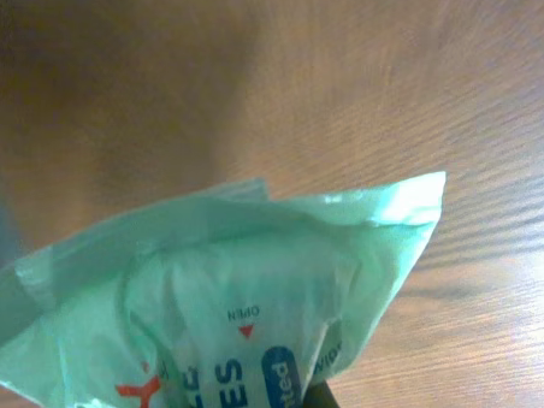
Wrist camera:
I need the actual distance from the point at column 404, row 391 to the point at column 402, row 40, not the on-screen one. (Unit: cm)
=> It's about 14 centimetres.
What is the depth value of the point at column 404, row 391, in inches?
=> Depth: 7 inches.
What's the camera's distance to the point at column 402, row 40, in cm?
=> Its depth is about 13 centimetres.
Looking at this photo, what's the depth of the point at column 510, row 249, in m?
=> 0.14 metres from the camera.
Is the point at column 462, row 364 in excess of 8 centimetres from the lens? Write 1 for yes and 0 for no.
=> 1
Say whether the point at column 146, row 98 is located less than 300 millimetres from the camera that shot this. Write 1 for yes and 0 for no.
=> 1
